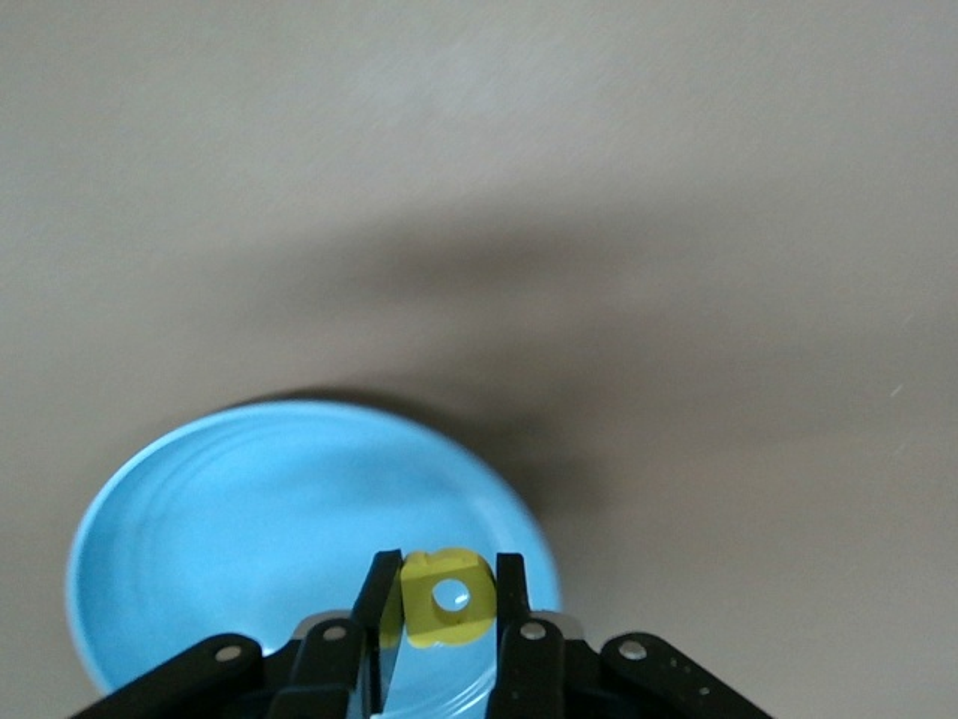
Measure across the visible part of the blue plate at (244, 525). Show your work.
Physical size ~ 17.5 cm
Opposite edges: (70, 567), (506, 488)
Apparent size = sqrt((506 - 70)**2 + (567 - 488)**2) = 443 px
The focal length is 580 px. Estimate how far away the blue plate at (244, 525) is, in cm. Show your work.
Depth = focal length * physical size / apparent size = 580 * 17.5 / 443 = 22.9 cm
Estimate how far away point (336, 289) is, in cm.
22.2
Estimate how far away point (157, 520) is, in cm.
23.9
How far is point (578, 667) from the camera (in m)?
0.11
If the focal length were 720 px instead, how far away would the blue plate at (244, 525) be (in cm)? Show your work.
Depth = focal length * physical size / apparent size = 720 * 17.5 / 443 = 28.4 cm
